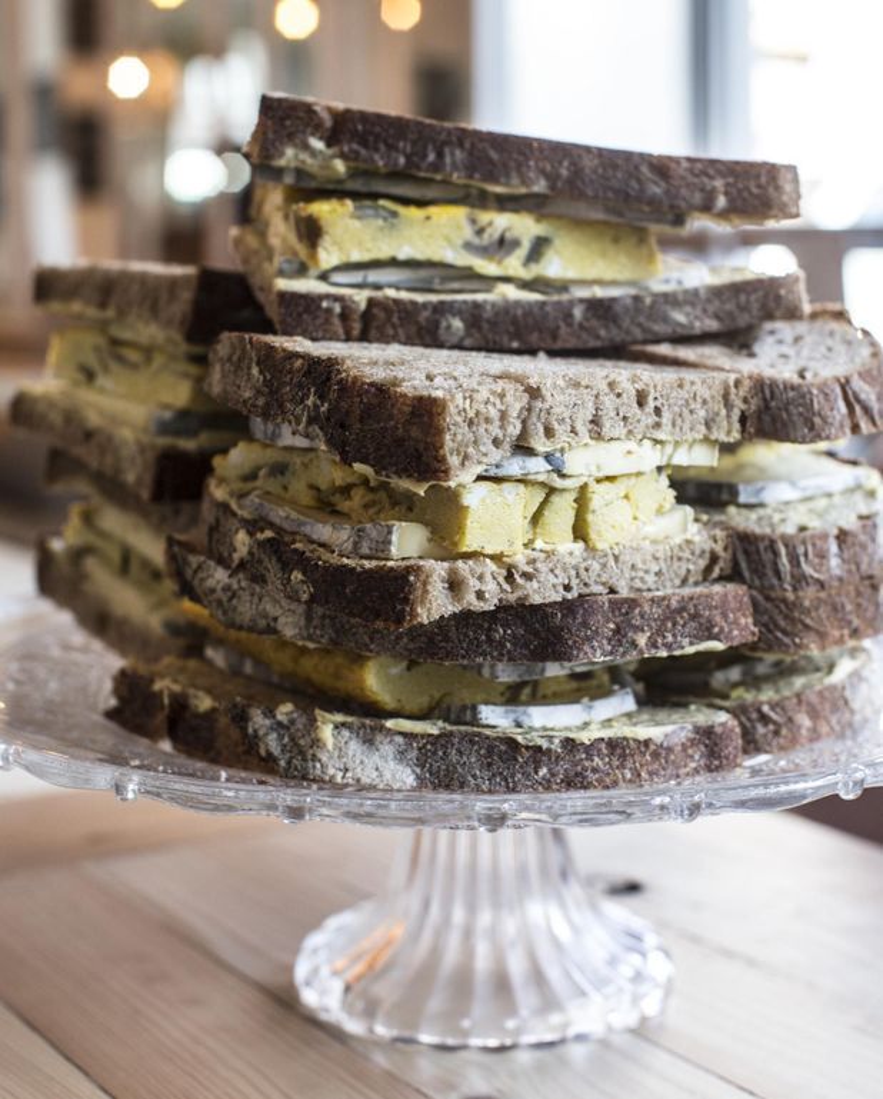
### How far is the whole grain bread slice at column 410, row 746 from where the picture was taken? No need to be exact. Reply in plain English.
Depth: 600 millimeters.

### From the whole grain bread slice at column 410, row 746, how far is the cake stand base at column 483, row 948? No need to be exact. Reply in plain English.
About 82 millimeters.

### camera to the cake stand base distance pls
No need to be exact. Reply in plain English.
The cake stand base sits about 656 millimeters away.

### depth of the spot at column 719, row 846
No need to be exact. Reply in plain English.
762 millimeters, roughly.

### Which is closer to the camera if you compare the spot at column 85, row 337 and the spot at column 802, row 479? Reply in plain English.
The spot at column 802, row 479 is the nearer one.

### Camera distance of the spot at column 277, row 713? No need to be exact. Reply in plain English.
610 millimeters or so.

